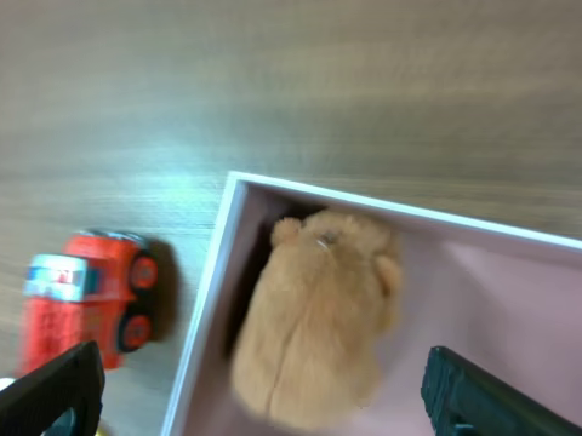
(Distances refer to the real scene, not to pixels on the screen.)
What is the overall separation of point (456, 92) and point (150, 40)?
0.228m

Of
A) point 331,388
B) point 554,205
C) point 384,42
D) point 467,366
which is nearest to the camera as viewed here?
point 467,366

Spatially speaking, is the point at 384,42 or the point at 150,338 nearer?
the point at 384,42

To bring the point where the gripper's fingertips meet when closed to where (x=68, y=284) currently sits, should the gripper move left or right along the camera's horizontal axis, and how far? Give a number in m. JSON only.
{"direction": "left", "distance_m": 0.127}

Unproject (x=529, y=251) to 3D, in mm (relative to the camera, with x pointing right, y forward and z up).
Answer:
(111, 188, -16)

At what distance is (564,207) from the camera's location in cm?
21.2

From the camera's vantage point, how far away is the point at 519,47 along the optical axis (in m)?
0.226

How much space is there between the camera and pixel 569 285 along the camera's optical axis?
0.675ft

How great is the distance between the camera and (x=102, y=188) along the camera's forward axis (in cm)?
30.1

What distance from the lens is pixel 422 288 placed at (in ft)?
0.742

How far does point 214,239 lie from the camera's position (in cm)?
26.9

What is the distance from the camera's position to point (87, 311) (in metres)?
0.231

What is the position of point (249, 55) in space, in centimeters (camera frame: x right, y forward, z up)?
(-3.0, 27.6, 11.5)

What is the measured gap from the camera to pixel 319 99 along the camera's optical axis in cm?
25.7

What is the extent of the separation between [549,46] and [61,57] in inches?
14.26

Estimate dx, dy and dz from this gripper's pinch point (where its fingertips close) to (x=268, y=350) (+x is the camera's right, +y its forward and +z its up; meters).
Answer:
(-0.004, 0.068, -0.020)

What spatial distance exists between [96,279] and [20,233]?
14.4cm

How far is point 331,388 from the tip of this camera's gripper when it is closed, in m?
0.067

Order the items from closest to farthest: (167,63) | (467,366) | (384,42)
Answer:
(467,366) < (384,42) < (167,63)

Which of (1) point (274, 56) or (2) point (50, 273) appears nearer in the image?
(2) point (50, 273)

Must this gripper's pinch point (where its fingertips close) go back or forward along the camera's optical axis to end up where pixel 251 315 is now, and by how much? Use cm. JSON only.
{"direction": "forward", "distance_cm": 7.4}

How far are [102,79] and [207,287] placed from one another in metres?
0.235

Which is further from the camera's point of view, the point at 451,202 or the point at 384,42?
the point at 384,42

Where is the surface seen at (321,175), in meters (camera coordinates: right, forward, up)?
(0.019, 0.251, 0.027)

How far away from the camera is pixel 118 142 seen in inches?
11.87

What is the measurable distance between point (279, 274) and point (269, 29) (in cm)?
19.1

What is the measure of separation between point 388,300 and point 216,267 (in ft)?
0.242
